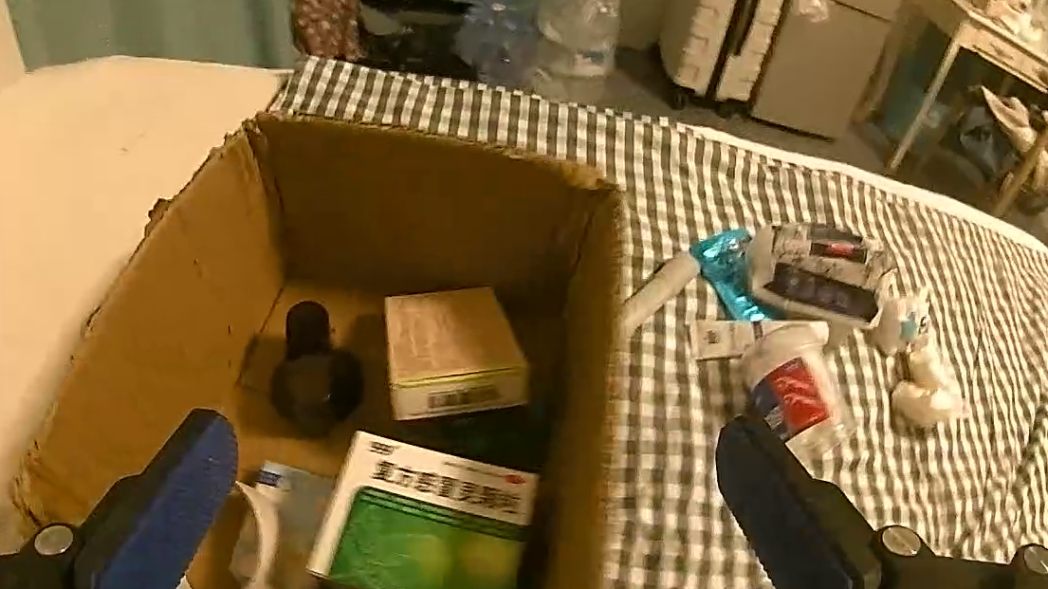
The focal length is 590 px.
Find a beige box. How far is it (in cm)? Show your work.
Location: (453, 351)
Edge pixels: (387, 359), (519, 346)
Span in pixels = sqrt((519 - 387)^2 + (359 - 346)^2) = 133 px
True span ≈ 7.4 cm
Depth = focal length * true span / span in pixels = 590 * 7.4 / 133 = 32.8 cm
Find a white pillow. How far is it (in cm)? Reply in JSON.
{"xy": [53, 209], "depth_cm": 44.3}
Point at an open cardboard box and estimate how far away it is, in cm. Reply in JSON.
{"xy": [195, 303], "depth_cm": 30.6}
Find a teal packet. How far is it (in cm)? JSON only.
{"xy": [731, 270], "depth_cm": 46.5}
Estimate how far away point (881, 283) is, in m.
0.39
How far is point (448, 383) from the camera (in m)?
0.30
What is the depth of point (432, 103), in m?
0.56
